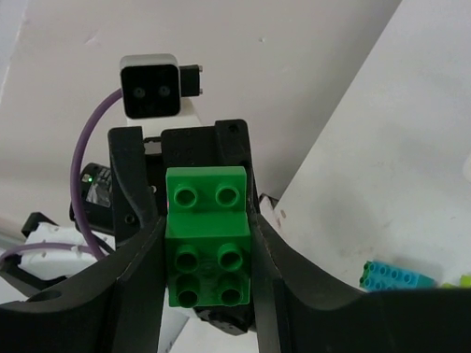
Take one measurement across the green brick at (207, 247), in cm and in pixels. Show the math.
Actual size ~ 5.3 cm
Opposite edges: (207, 167), (207, 304)
Size in pixels = 304 - 167 = 137 px
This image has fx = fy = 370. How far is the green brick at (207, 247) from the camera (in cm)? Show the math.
Depth = focal length * actual size / size in pixels = 370 * 5.3 / 137 = 14.3 cm
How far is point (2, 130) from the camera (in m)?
0.68
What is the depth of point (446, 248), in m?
0.34
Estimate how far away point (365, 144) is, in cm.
53.2
